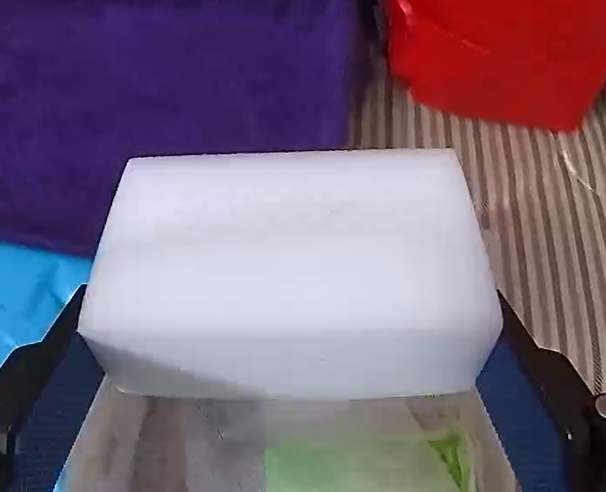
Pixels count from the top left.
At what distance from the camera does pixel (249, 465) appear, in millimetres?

202 millimetres

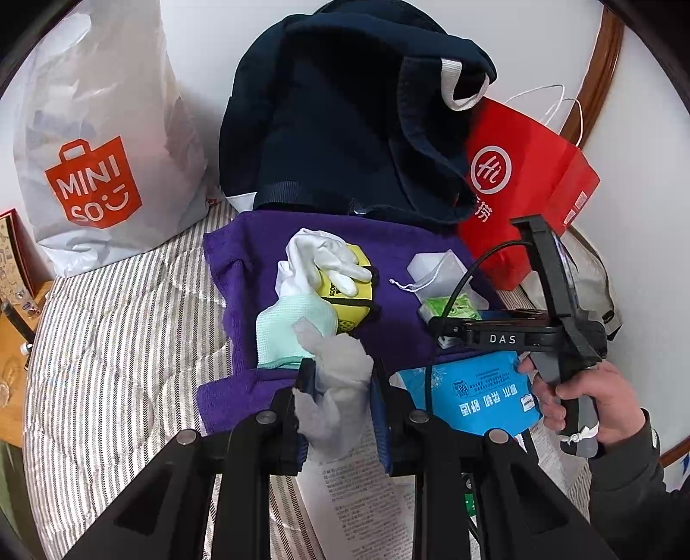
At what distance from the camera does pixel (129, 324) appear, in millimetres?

195 millimetres

